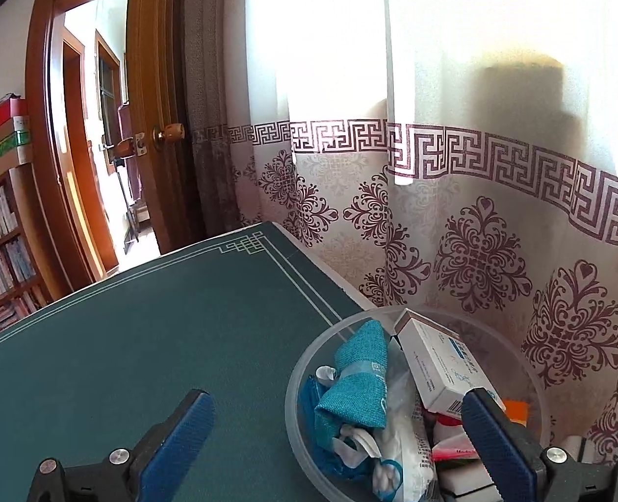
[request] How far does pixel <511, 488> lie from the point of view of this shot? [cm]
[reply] I'd say 5 centimeters.
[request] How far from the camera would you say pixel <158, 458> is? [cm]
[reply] I'd estimate 6 centimeters.
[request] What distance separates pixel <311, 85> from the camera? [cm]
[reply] I'd say 38 centimeters.
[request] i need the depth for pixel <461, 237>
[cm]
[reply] Roughly 30 centimeters.
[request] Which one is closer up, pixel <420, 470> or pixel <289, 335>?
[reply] Should be pixel <420, 470>.
